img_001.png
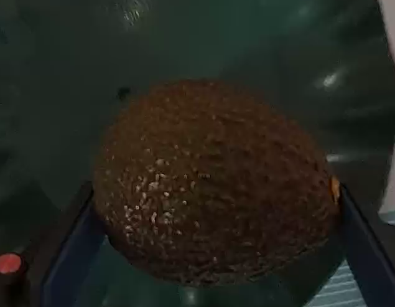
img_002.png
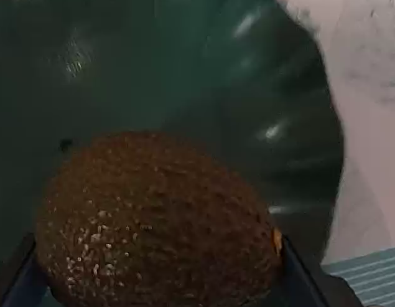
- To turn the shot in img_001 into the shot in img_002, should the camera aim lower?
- No
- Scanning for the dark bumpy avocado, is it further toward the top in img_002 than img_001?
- No
